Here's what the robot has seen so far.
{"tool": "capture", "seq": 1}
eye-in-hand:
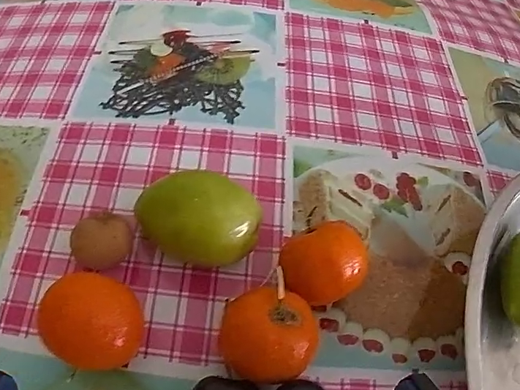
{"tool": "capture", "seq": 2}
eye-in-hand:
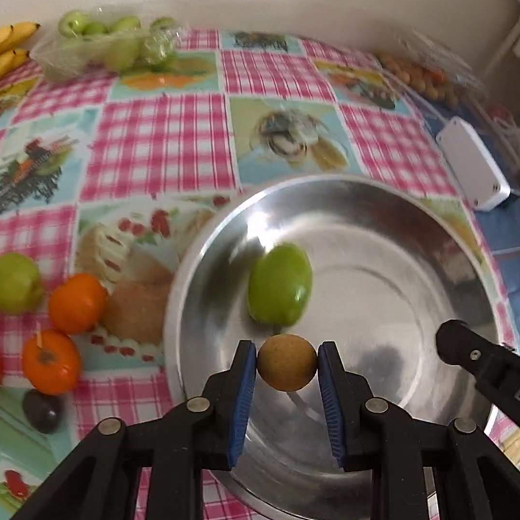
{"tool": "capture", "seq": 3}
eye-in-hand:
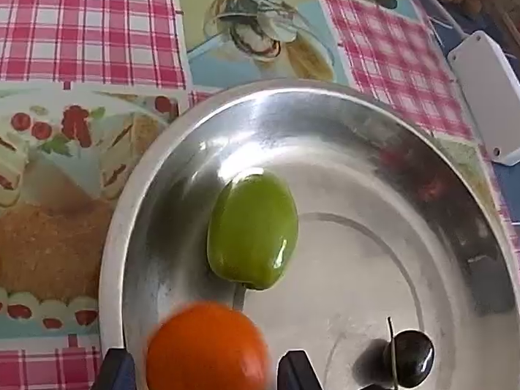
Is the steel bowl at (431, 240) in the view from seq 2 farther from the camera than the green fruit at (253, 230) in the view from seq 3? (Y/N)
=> Y
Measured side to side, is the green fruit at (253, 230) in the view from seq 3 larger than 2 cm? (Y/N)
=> Y
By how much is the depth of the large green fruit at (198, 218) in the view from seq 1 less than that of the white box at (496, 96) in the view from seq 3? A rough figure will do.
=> 13 cm
